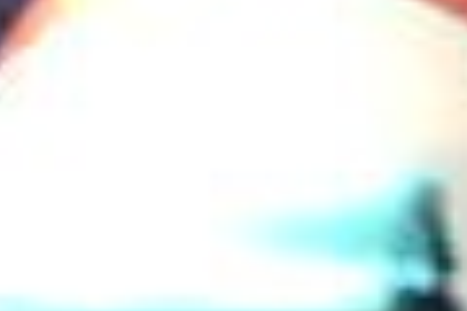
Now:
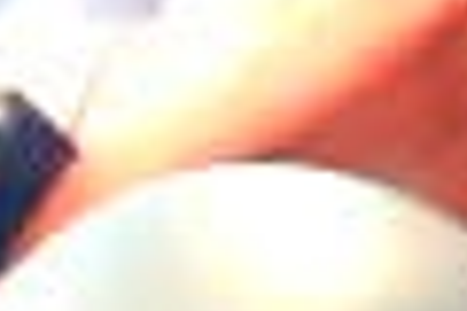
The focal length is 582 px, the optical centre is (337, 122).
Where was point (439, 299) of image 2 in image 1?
[445, 103]
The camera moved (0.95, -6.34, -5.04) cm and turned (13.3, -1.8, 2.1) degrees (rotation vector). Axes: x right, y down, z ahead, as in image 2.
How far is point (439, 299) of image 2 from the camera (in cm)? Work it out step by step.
Match in image 1: (445, 103)
Lens distortion: too large to triangulate
Depth: about 45.3 cm
